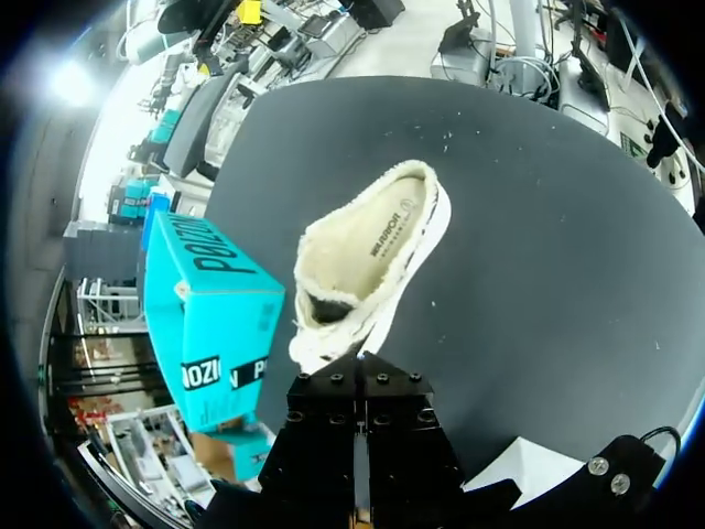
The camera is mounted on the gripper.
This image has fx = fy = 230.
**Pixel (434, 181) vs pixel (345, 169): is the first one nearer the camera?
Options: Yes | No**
Yes

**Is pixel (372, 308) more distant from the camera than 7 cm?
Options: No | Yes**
Yes

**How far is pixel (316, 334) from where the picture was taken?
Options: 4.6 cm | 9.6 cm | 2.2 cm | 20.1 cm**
20.1 cm

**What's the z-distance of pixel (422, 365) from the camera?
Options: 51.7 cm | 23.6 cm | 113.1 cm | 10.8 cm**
23.6 cm

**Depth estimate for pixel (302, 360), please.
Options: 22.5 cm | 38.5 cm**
22.5 cm

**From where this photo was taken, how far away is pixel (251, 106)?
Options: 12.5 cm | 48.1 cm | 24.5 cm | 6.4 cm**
48.1 cm

